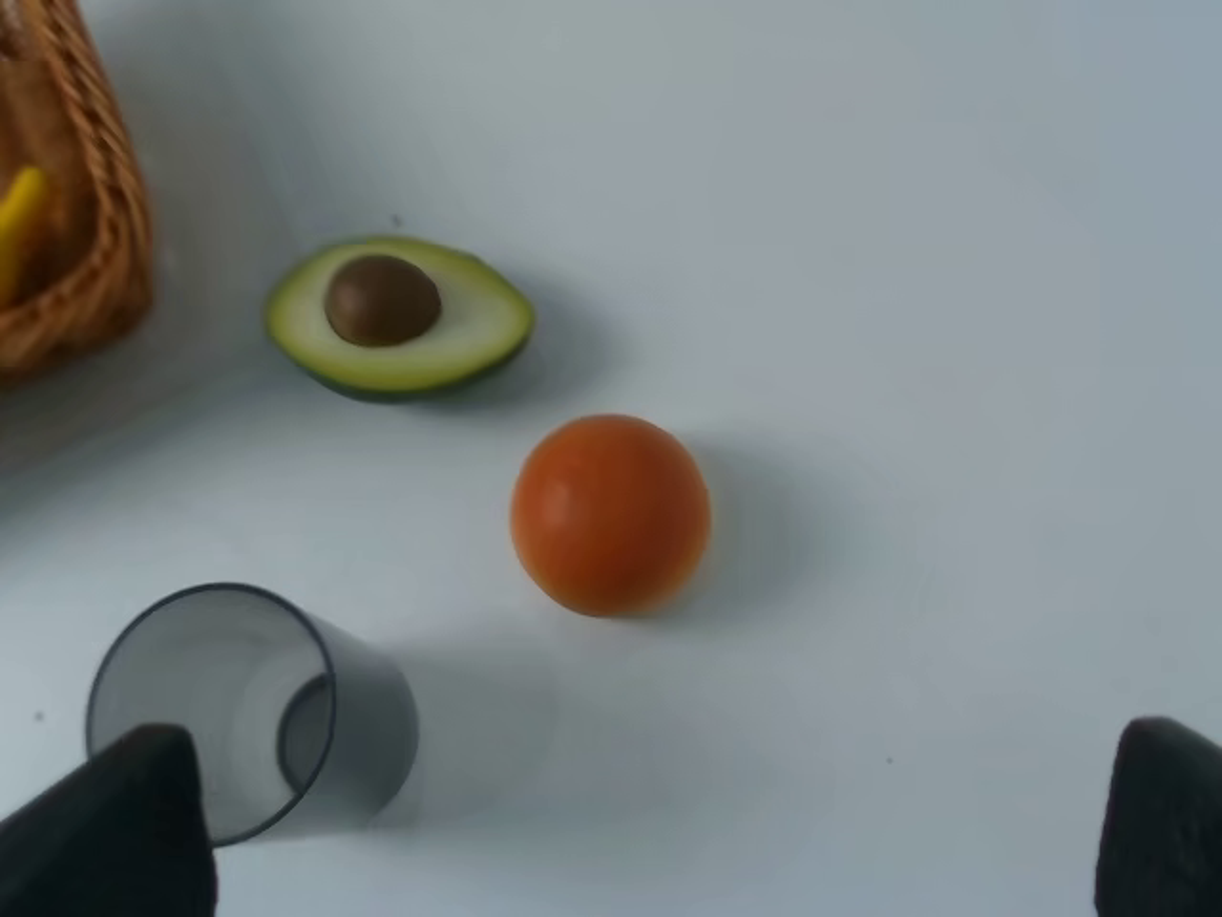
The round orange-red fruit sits 36.0 cm from the camera.
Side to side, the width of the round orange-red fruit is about 6.6 cm.
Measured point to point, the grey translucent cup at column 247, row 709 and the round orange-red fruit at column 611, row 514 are 14.2 cm apart.
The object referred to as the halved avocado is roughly 9.2 cm long.
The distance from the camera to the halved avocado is 40.0 cm.
